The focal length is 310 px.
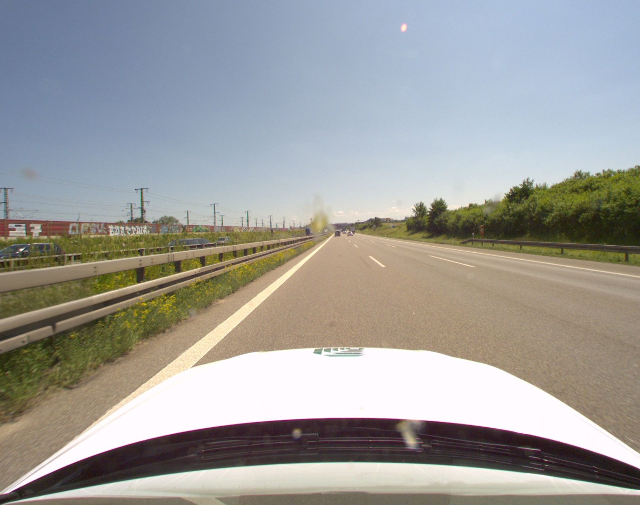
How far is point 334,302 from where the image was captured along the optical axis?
6708 mm

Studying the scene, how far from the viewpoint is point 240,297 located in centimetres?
747

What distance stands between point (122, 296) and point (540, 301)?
7670mm

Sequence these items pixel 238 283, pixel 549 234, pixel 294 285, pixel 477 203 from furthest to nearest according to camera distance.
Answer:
pixel 477 203 → pixel 549 234 → pixel 294 285 → pixel 238 283

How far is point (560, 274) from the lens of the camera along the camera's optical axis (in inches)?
396

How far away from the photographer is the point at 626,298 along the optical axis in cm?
655

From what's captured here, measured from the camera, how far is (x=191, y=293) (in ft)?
21.1

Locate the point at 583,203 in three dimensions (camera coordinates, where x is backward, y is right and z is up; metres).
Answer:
(-26.91, 24.10, 4.46)

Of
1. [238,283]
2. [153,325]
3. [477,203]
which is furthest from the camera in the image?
[477,203]

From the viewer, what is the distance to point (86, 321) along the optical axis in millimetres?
4081

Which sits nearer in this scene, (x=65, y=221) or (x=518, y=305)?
(x=518, y=305)

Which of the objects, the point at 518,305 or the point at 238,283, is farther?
the point at 238,283

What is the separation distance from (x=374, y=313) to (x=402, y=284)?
3.19 m

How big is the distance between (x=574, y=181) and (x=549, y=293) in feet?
127

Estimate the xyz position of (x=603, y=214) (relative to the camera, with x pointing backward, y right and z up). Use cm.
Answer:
(-2309, 2224, 293)

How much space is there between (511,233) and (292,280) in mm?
37886

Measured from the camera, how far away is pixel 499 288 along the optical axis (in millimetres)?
7845

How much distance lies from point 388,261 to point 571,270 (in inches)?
290

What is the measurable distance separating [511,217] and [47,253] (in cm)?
4176

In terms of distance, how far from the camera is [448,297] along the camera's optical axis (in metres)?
6.98

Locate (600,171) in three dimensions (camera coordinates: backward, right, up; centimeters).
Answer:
(-3274, 3162, 898)

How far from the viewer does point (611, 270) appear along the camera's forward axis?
34.8ft

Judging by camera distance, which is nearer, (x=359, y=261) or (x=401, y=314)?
(x=401, y=314)
